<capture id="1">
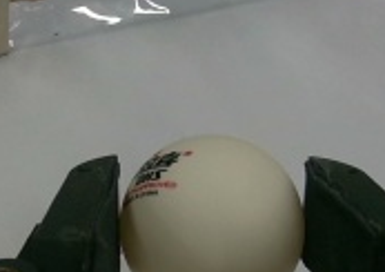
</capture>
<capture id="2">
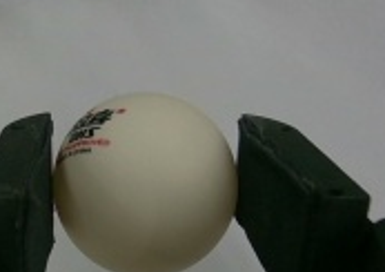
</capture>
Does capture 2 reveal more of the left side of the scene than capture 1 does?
no

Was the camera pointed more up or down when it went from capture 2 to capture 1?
up

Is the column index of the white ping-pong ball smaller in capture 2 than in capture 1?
yes

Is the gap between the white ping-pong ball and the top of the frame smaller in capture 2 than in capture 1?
yes

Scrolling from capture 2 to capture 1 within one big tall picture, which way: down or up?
up

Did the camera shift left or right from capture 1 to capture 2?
right

